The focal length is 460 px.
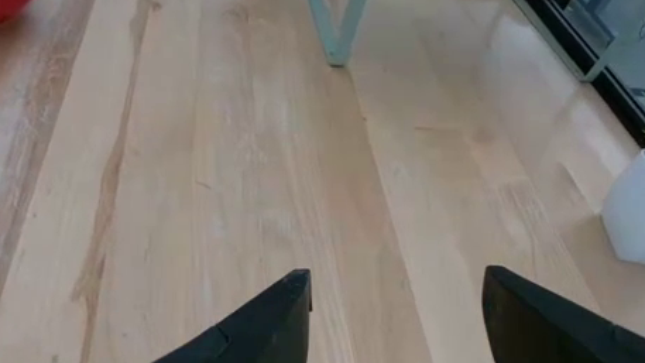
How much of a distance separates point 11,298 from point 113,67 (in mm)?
209

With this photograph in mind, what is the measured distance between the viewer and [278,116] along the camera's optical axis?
38.3 centimetres

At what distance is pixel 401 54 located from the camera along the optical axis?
0.484m

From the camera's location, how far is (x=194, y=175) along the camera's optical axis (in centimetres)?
32.4

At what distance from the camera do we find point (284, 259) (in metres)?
0.292

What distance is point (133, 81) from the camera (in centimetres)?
37.9

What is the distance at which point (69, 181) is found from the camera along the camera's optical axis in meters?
0.303

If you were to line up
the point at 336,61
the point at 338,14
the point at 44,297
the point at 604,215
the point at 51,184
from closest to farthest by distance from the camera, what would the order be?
the point at 44,297 → the point at 51,184 → the point at 604,215 → the point at 336,61 → the point at 338,14

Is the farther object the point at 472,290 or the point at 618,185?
the point at 618,185

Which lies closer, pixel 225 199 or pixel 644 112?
pixel 225 199

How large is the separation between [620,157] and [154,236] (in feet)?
1.415

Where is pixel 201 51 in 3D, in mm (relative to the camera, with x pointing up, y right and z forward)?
(116, -108, 422)

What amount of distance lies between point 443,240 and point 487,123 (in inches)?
6.37

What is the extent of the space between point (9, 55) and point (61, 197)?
155mm

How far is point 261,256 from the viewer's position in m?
0.290

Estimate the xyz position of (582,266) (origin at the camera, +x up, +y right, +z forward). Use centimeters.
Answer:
(-6.4, 19.8, 33.2)

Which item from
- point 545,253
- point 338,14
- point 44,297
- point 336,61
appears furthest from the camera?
point 338,14

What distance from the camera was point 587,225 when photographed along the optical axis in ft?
1.193

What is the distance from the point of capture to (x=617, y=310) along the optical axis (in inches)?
12.21

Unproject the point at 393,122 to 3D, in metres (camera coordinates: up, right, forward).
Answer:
(0.052, 0.063, 0.405)

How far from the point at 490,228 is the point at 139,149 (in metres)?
0.266

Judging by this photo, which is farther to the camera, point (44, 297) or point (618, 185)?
point (618, 185)

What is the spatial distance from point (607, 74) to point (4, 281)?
0.588m
